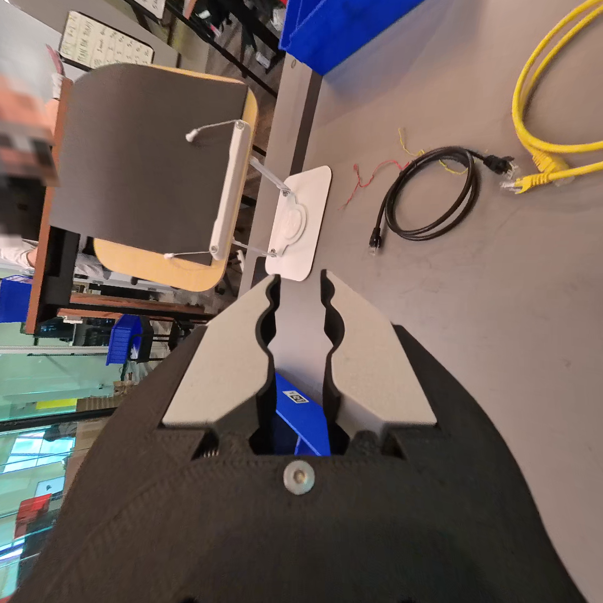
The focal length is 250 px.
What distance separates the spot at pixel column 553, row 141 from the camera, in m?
0.241 m

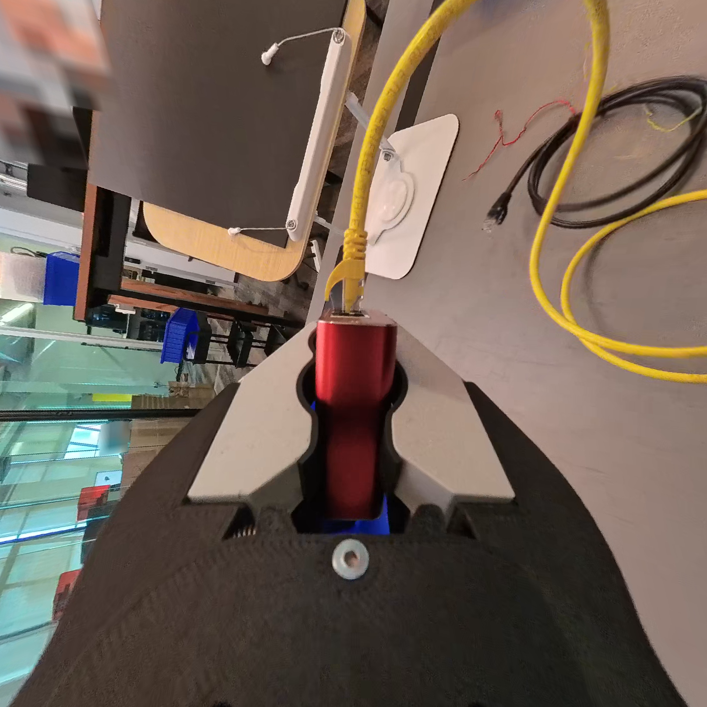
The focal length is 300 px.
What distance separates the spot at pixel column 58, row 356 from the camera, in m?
3.841 m

